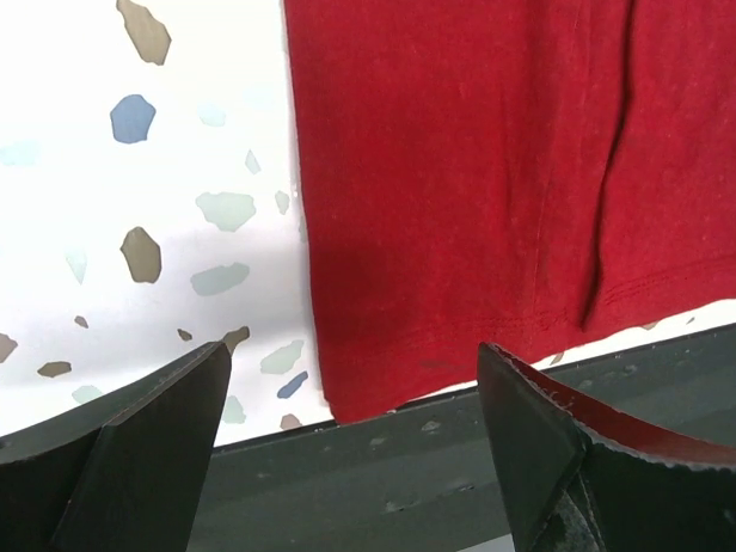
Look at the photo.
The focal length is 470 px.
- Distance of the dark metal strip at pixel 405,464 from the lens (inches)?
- 9.0 inches
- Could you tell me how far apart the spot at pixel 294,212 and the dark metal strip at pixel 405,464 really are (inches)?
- 5.5 inches
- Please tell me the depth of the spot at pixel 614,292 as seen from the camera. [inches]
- 8.7 inches
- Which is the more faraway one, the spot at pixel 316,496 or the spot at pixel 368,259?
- the spot at pixel 316,496
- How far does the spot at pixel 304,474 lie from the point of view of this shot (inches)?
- 8.5 inches
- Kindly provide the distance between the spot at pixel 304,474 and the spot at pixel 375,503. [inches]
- 1.7 inches
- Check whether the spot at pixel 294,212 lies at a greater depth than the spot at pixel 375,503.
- no
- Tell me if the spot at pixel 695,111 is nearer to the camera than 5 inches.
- no
